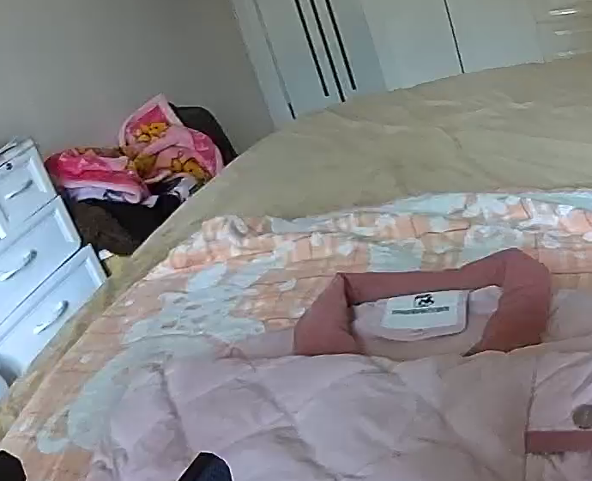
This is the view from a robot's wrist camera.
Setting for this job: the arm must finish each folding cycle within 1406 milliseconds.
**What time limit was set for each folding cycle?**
The limit is 1406 milliseconds per folding cycle.

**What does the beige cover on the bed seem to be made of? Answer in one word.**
Fabric

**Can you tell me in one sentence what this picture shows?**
A bedroom where a pale pink quilted garment lies on a patterned cloth on a beige-covered bed, with a white chest of drawers and a heap of colourful fabric behind.

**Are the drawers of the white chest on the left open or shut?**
The drawers in view look shut.

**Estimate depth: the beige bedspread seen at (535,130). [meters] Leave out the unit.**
0.874

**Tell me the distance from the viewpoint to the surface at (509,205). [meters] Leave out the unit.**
0.596

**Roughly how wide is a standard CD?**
About 12 centimetres

